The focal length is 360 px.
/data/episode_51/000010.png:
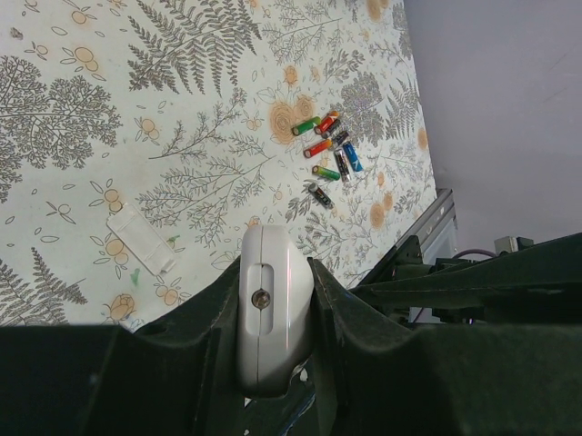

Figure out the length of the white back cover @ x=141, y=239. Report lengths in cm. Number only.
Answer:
6.0
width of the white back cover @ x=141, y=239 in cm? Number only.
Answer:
2.3
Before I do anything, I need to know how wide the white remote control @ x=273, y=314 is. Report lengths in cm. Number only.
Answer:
2.0
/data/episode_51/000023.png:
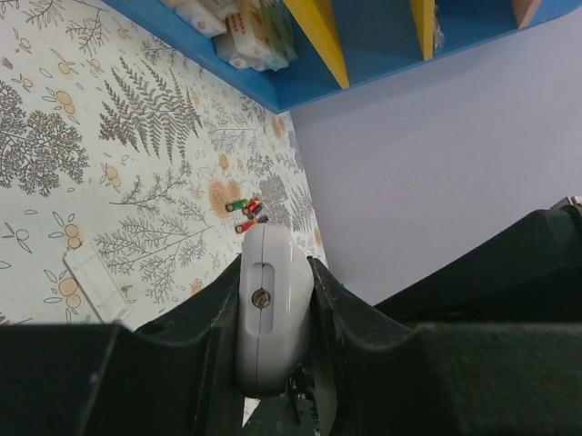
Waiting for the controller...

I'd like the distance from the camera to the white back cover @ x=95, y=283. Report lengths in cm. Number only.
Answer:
24.0
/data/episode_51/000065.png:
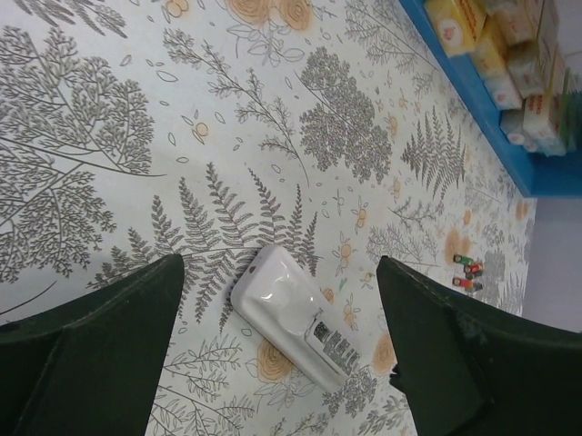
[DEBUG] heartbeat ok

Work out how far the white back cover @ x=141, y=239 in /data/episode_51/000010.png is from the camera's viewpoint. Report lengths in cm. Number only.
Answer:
26.6
